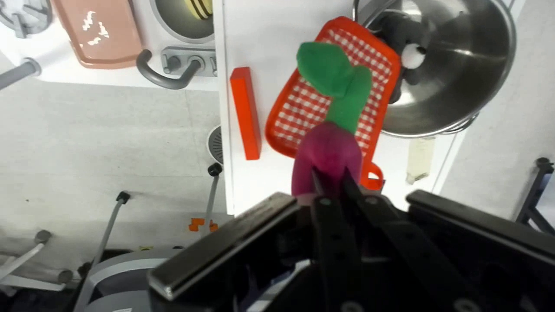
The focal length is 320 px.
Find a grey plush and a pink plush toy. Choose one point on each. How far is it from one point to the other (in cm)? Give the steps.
Grey plush: pixel (401, 35), depth: about 25.4 cm
Pink plush toy: pixel (328, 147), depth: about 16.5 cm
Gap across the image: about 11.8 cm
Depth gap = 25.4 - 16.5 = 8.9 cm
Straight-line distance = sqrt(gap across the image^2 + depth gap^2) = sqrt(11.8^2 + 8.9^2) = 14.8 cm
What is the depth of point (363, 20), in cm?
23.2
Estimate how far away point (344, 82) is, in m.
0.180
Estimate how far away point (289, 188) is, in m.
0.386
